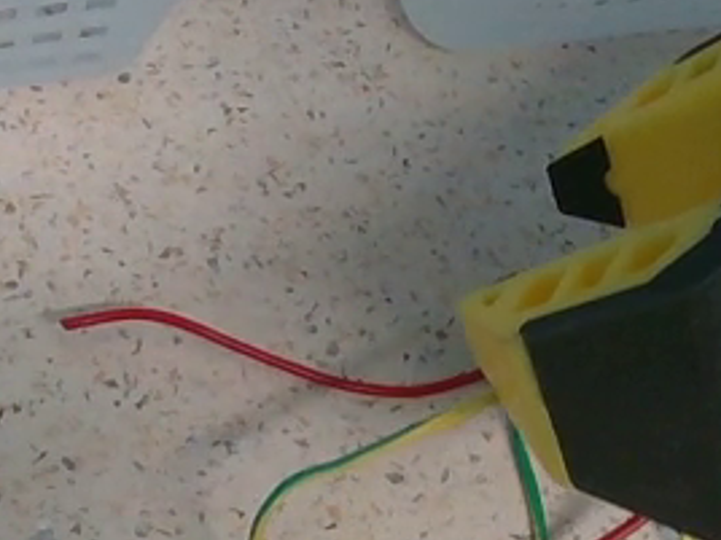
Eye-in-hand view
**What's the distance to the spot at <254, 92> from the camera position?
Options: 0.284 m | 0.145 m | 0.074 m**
0.284 m

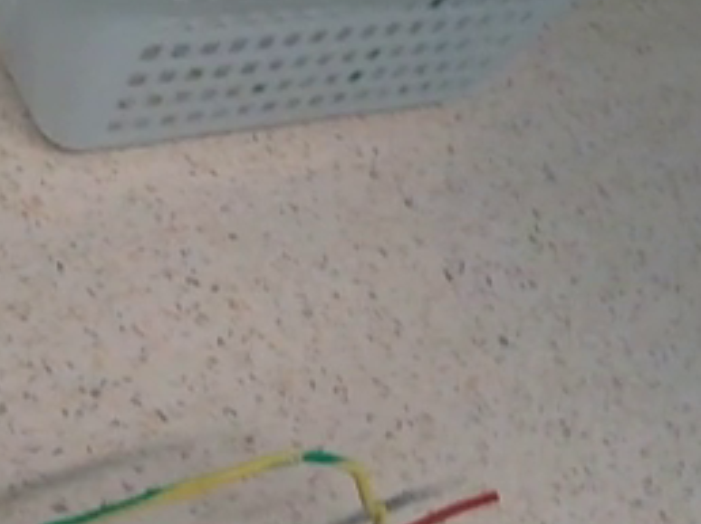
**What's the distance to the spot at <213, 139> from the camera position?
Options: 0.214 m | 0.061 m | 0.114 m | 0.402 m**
0.402 m

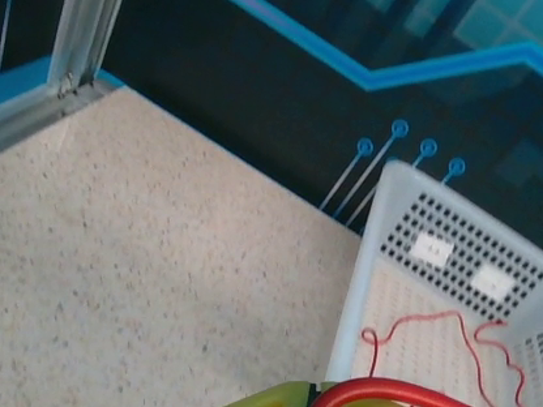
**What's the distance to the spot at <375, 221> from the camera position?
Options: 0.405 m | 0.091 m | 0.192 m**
0.405 m

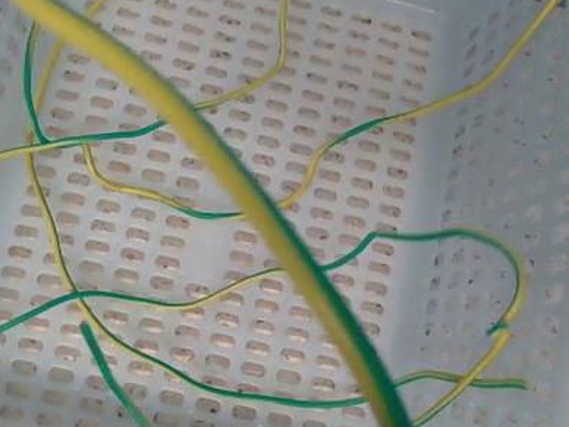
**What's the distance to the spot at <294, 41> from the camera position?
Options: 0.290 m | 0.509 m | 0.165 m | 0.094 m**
0.290 m

